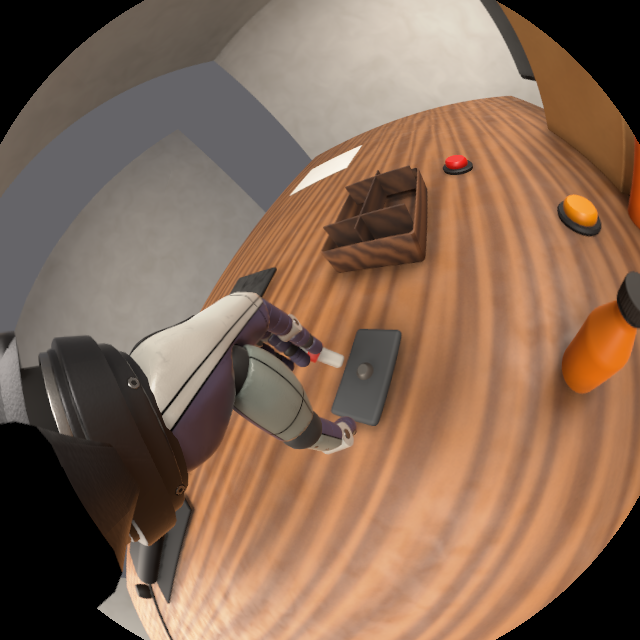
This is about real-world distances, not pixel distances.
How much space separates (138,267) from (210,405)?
4.036 m

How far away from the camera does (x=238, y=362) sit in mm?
77

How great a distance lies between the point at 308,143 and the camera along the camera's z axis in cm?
261.0

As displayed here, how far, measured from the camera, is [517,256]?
0.622 ft

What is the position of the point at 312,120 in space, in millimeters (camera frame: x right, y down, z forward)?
(-107, -2845, 2224)

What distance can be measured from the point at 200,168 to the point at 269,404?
507.8 cm

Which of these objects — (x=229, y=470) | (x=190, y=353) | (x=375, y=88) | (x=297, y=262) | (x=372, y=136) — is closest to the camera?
(x=190, y=353)

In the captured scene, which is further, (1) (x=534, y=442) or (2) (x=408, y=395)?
(2) (x=408, y=395)

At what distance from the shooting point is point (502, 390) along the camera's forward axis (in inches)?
5.78

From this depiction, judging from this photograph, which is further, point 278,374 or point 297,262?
point 297,262

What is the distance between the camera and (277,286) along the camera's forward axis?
1.625 feet

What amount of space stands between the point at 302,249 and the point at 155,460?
531 millimetres

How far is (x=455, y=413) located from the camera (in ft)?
0.546

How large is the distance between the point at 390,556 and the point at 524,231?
1.366 ft

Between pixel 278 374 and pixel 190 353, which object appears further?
pixel 278 374

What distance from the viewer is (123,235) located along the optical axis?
94.17 inches

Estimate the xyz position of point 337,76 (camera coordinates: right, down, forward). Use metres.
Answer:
(0.218, -3.030, 1.508)

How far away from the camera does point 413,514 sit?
13.2 cm

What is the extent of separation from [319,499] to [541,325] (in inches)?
11.96

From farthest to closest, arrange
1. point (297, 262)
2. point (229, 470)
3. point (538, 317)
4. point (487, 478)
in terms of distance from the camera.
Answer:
1. point (297, 262)
2. point (229, 470)
3. point (538, 317)
4. point (487, 478)

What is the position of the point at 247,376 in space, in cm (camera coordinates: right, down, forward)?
(-2.7, 2.1, 7.7)

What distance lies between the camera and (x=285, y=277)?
495 mm

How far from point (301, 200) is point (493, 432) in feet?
2.948
